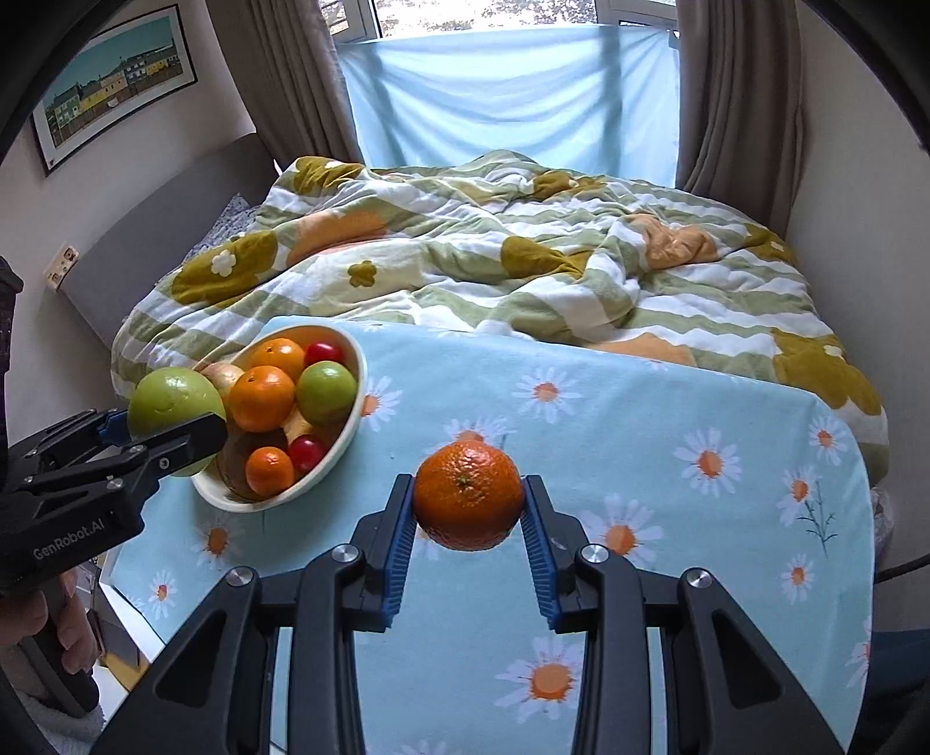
how far away is the rumpled flowered quilt seen at <494, 256> from the light blue daisy tablecloth seen at <640, 442>
(A) 53cm
(B) 408cm
(C) 206cm
(D) 104cm
=> (A) 53cm
Looking at the picture, what's the actual width of the mandarin seen at <468, 503>? Round it.
=> 3cm
How far off is the bowl seen at <349, 430> from whoever took this picture?
(A) 57cm
(B) 16cm
(C) 38cm
(D) 25cm
=> (D) 25cm
